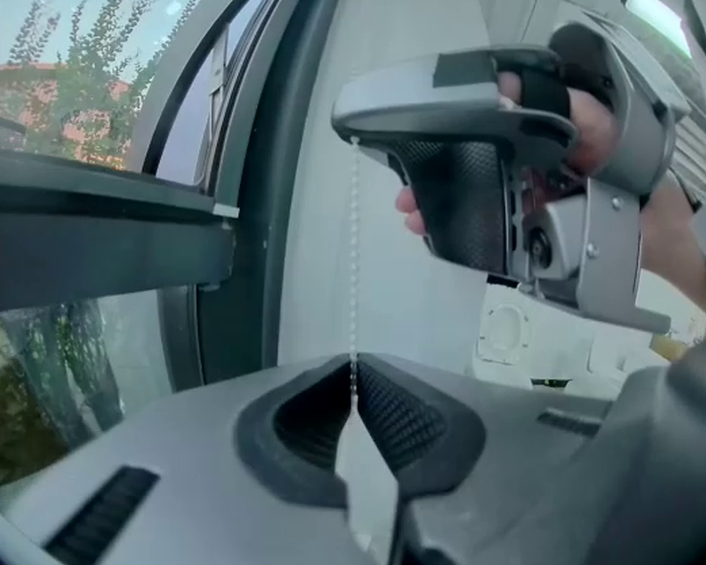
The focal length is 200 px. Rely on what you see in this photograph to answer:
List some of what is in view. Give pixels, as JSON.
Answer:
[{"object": "bead chain", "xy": [353, 264]}]

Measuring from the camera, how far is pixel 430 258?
0.652 feet

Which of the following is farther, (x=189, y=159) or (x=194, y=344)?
(x=194, y=344)

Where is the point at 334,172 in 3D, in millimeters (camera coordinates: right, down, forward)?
(-22, -125, 211)

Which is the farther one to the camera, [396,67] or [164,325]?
[164,325]

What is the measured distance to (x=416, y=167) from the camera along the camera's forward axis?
0.335 feet

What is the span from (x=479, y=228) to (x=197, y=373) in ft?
1.427

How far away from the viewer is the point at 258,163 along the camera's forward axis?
0.195 metres

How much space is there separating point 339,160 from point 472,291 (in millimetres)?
204

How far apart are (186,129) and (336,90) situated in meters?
0.250

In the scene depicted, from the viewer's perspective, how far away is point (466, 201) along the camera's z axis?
10.5 cm

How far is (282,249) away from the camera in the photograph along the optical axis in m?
0.235

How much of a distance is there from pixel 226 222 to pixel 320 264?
0.120 meters

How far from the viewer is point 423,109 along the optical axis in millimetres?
69

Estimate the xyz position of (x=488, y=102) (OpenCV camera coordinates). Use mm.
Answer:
(57, -72, 55)

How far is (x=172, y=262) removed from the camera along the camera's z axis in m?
0.153

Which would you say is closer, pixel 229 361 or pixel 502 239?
pixel 502 239

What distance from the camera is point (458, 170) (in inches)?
3.96
